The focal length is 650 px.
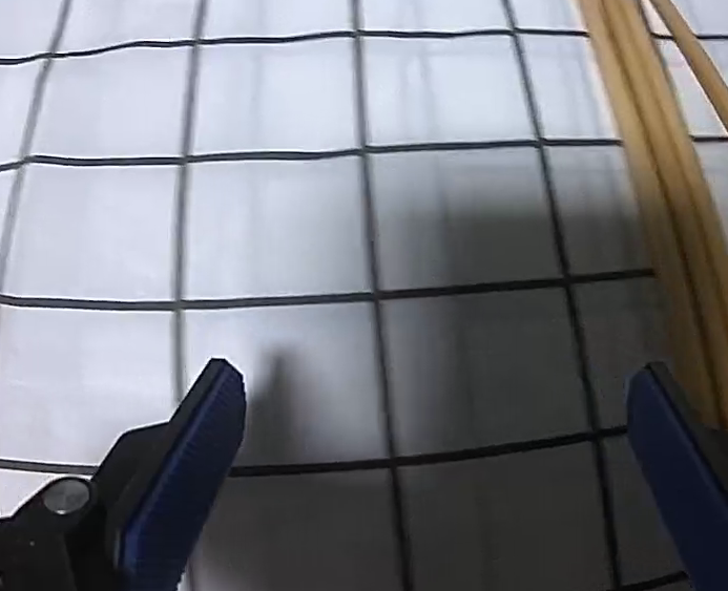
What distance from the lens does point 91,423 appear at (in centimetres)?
13.9

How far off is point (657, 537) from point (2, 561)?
13.3 centimetres

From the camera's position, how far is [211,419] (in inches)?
4.12

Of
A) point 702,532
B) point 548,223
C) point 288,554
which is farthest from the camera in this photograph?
point 548,223

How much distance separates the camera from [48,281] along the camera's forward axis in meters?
0.148

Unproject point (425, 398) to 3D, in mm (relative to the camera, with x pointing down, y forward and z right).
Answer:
(24, 145, 14)

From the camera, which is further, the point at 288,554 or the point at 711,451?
the point at 288,554

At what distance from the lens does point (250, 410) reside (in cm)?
14.4

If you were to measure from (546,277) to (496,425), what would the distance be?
1.52 inches

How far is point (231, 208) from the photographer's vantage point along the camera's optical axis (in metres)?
0.158

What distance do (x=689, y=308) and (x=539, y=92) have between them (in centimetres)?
7.3

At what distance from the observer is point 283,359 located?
147mm

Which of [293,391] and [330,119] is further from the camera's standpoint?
[330,119]

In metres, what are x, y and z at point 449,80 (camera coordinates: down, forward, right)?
(-0.059, 0.170, 0.023)

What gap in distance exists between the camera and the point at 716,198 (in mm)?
159

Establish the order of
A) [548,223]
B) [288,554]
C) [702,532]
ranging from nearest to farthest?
[702,532] → [288,554] → [548,223]

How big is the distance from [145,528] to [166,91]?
0.127m

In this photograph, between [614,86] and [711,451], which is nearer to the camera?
[711,451]

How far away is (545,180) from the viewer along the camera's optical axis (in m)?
0.161

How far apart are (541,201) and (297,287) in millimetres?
65

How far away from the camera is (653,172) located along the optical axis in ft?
0.524

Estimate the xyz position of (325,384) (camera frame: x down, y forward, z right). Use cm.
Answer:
(2.0, 14.6, -0.9)

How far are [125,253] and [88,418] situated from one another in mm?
41
